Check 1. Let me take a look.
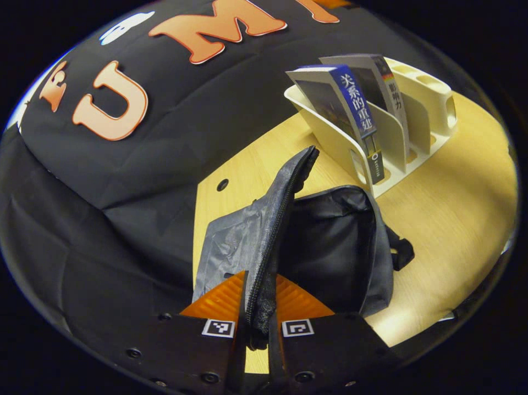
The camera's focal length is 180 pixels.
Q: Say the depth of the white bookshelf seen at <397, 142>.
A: 8.8 inches
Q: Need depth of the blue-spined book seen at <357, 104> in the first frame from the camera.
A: 6.8 inches
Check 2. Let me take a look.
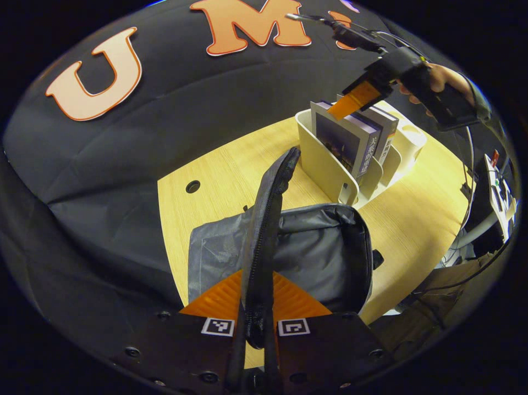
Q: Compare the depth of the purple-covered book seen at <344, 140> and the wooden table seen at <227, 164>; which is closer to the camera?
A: the purple-covered book
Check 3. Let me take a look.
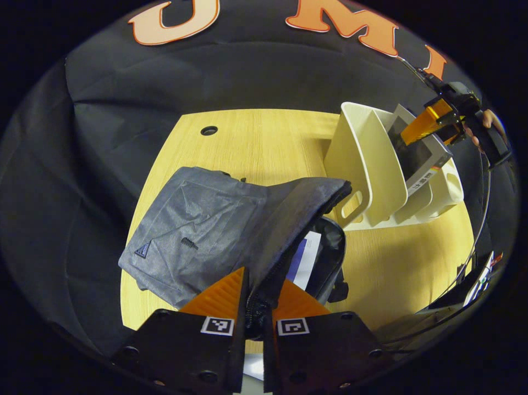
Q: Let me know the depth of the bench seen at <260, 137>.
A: 19.4 inches
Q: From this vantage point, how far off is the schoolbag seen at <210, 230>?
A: 11.7 inches
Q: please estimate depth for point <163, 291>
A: 9.0 inches
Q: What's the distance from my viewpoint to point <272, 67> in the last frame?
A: 15.5 inches
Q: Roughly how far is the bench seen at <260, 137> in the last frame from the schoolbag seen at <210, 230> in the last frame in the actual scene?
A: 13.5 inches
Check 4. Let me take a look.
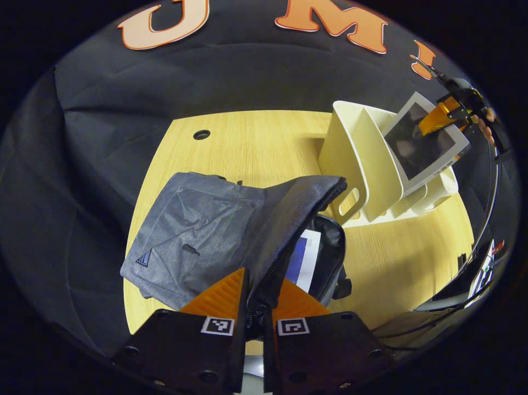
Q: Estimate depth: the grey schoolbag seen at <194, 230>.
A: 11.7 inches
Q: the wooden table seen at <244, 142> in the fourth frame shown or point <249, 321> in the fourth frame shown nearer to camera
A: point <249, 321> in the fourth frame shown
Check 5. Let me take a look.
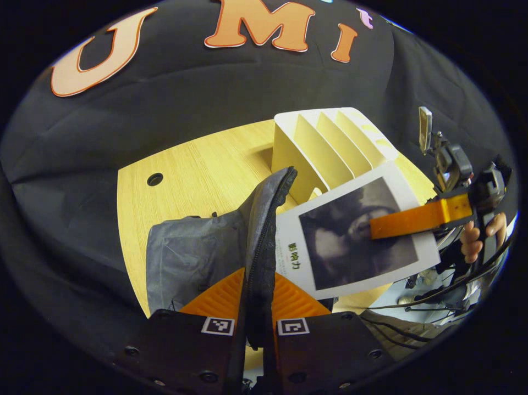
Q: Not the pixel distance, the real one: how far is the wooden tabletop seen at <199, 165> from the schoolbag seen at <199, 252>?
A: 12.4 inches
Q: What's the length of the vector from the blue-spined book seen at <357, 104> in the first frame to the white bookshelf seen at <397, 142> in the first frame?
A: 4.9 inches
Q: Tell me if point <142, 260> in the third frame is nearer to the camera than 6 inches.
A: no
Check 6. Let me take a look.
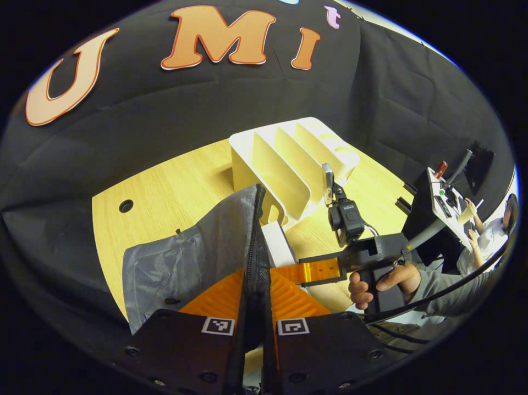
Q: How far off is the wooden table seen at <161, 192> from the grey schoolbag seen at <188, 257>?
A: 11.0 inches
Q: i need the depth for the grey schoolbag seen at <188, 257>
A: 13.2 inches
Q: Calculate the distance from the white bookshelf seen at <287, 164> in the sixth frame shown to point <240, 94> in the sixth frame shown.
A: 16.2 inches
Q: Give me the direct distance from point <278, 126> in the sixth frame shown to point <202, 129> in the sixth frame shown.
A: 11.4 inches
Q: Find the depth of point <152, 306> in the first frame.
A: 17.5 inches
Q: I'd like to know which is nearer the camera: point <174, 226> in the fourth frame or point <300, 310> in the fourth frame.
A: point <300, 310> in the fourth frame
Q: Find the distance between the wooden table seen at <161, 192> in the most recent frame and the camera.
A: 19.2 inches
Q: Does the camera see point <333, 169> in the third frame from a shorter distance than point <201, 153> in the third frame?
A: yes
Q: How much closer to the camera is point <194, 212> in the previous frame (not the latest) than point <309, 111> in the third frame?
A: 6.2 inches
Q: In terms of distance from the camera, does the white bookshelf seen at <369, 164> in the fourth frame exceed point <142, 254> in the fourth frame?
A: yes
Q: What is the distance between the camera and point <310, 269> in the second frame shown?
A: 12.8 inches
